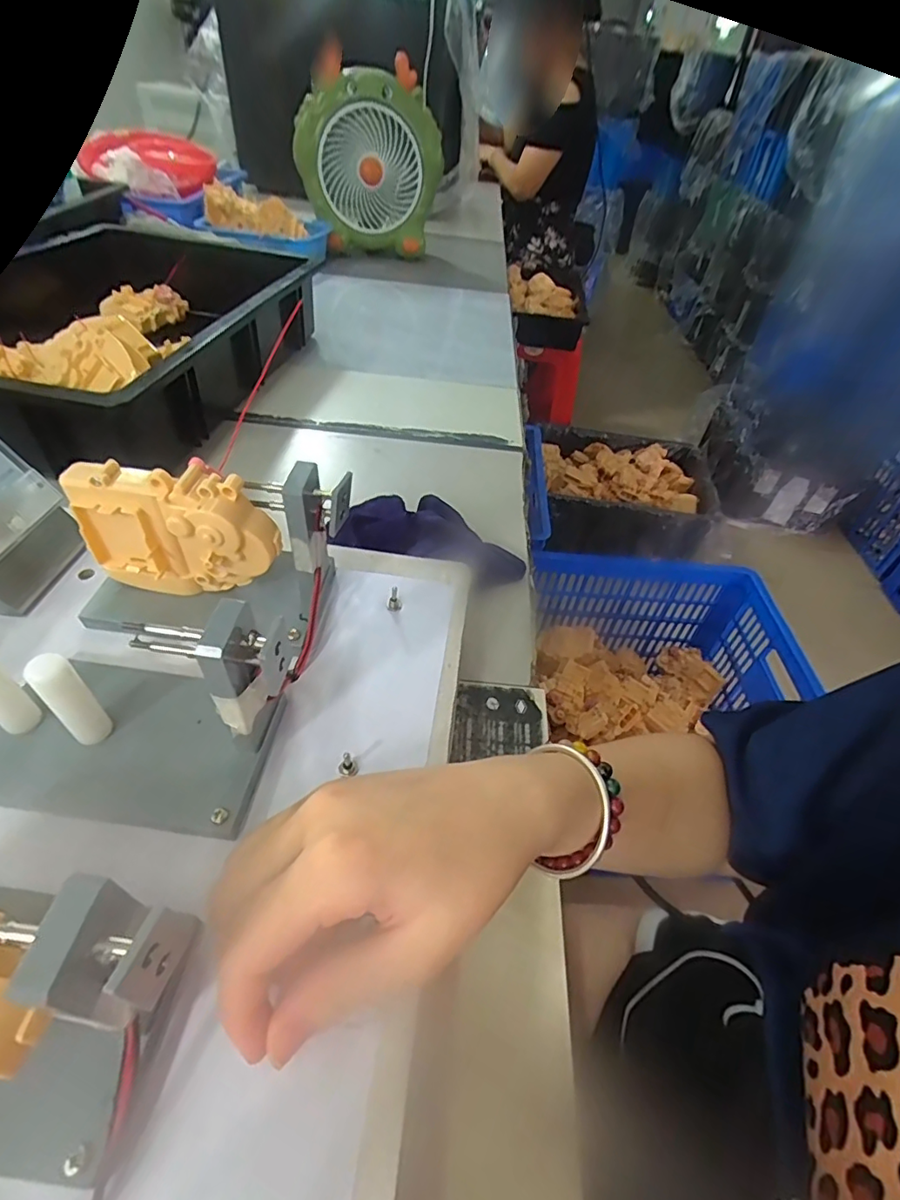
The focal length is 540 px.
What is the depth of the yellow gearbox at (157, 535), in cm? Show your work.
Edges: (79, 531), (278, 527)
Actual span ~ 10.1 cm
Apparent span = sqrt((278 - 79)**2 + (531 - 527)**2) = 199 px
Depth = focal length * actual span / apparent span = 540 * 10.1 / 199 = 27.4 cm
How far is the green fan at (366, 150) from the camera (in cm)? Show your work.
Edges: (336, 42), (338, 253)
Actual span ~ 39.8 cm
Apparent span = sqrt((338 - 336)**2 + (253 - 42)**2) = 211 px
Depth = focal length * actual span / apparent span = 540 * 39.8 / 211 = 101.9 cm
